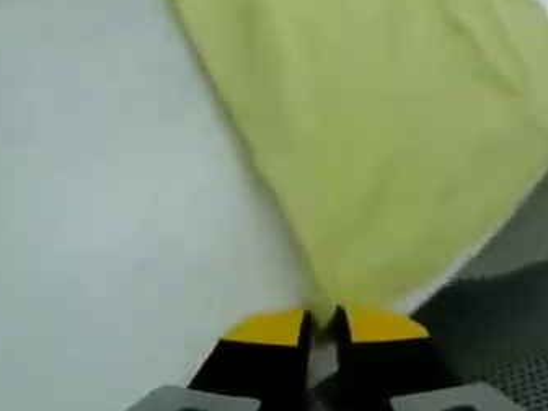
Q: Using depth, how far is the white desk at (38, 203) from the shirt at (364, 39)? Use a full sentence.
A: As the crow flies, the white desk at (38, 203) to the shirt at (364, 39) is 0.184 metres.
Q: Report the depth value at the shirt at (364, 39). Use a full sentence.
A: In camera coordinates, the shirt at (364, 39) has a depth of 0.172 metres.
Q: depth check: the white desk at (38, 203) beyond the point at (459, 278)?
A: no
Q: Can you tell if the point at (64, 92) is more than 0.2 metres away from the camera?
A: no
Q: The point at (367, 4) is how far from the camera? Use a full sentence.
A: Relative to the camera, the point at (367, 4) sits at a depth of 0.180 metres.
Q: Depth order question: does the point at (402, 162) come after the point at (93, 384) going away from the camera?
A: yes
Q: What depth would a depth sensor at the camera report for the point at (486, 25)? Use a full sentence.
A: The point at (486, 25) is at a depth of 0.203 metres.
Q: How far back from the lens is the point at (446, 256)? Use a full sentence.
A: The point at (446, 256) has a depth from the camera of 0.152 metres.
